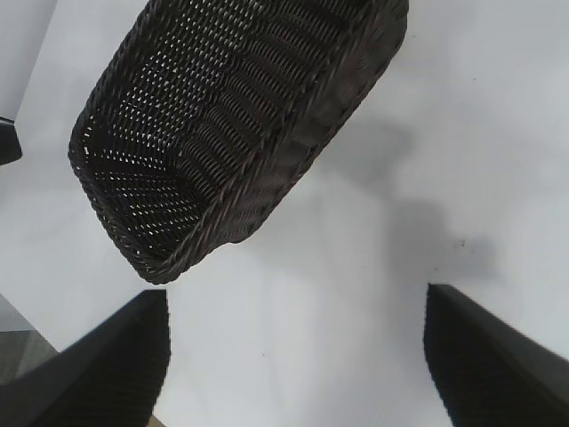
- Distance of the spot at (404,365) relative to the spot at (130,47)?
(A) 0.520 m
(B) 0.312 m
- B
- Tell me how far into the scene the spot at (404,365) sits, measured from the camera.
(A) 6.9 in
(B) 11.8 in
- B
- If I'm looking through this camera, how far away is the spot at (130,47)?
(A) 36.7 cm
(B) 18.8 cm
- A
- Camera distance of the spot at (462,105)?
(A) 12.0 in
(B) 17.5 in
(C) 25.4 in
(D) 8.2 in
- A
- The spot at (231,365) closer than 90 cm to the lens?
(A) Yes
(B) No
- A
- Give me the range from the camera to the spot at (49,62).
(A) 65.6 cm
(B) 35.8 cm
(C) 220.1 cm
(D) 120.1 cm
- A
